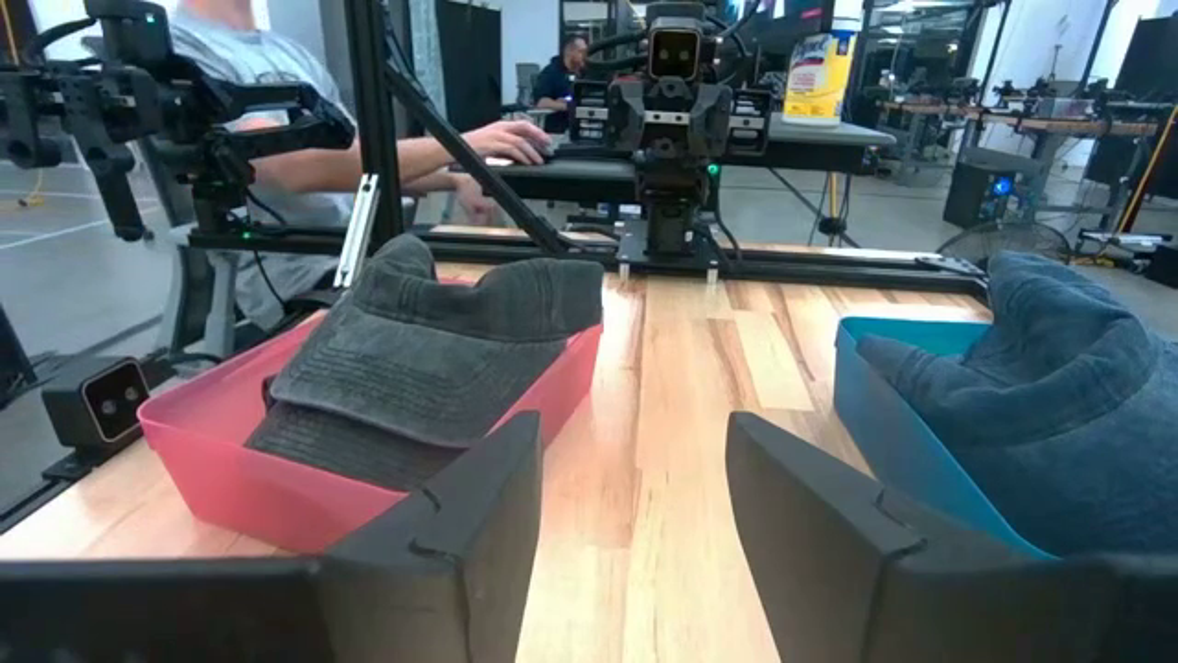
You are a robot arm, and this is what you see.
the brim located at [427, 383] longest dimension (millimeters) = 123
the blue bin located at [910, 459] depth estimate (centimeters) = 32.8
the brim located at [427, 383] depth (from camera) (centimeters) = 32.1
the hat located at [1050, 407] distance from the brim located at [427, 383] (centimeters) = 32.4
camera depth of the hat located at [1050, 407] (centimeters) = 30.2
